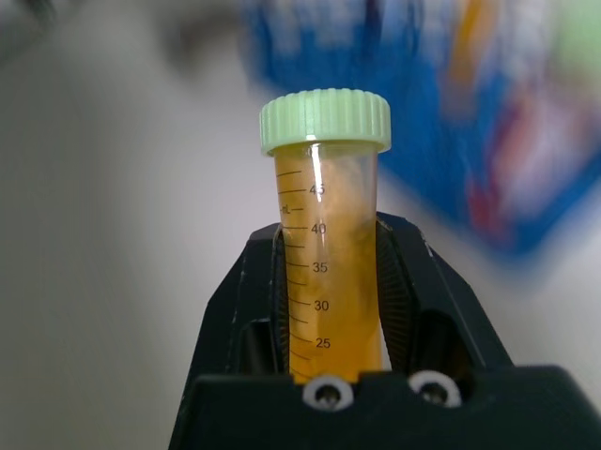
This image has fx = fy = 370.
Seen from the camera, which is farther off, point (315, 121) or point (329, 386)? point (315, 121)
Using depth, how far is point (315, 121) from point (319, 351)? ~5.6 cm
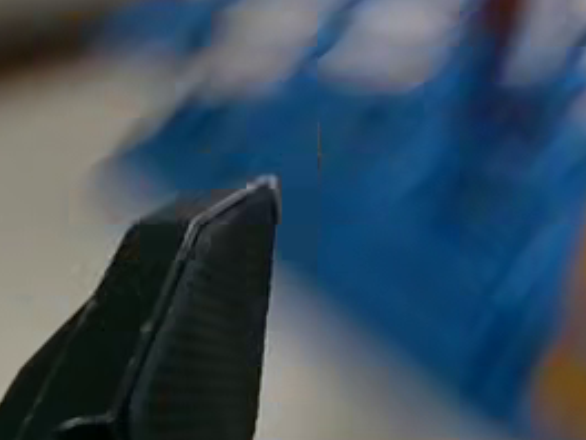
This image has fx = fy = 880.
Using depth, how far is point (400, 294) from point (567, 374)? ~3.6 cm
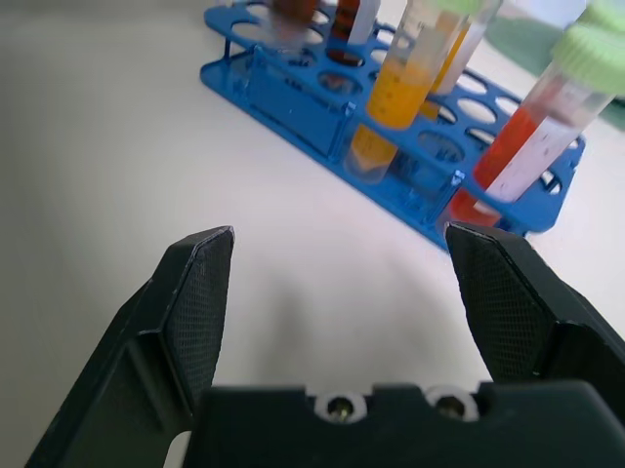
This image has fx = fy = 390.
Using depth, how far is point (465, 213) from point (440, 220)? ~1.5 cm
